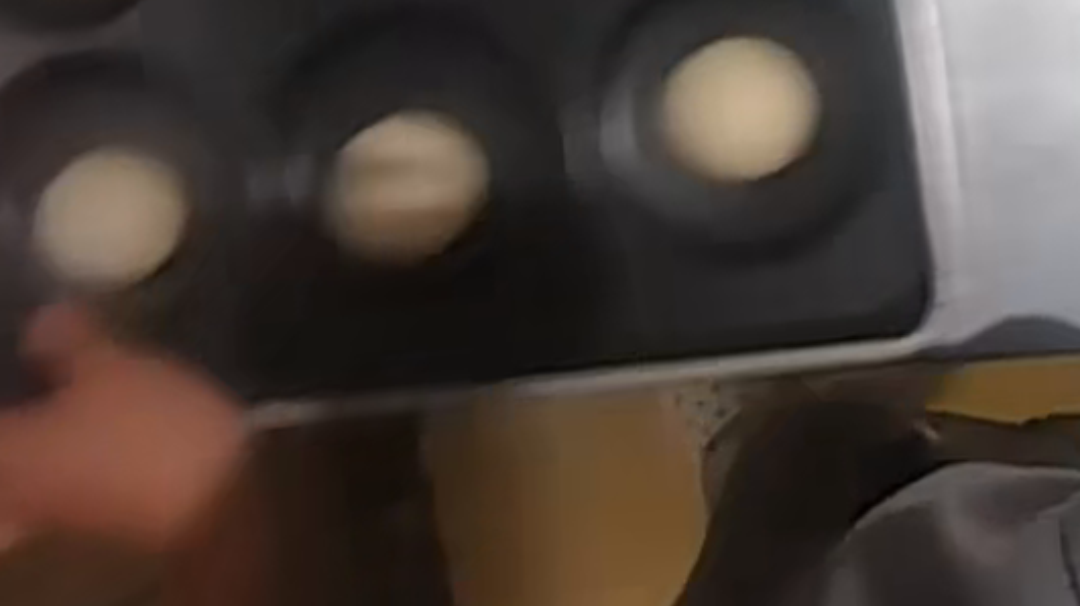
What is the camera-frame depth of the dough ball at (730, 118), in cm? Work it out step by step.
Edges: (657, 109), (821, 109)
True span parallel to the image plane ≈ 5.4 cm
Span in pixels = 821 − 657 = 164 px
Focal length ≈ 1560 px
Depth = focal length × true span / span in pixels = 1560 × 5.4 / 164 = 51.4 cm
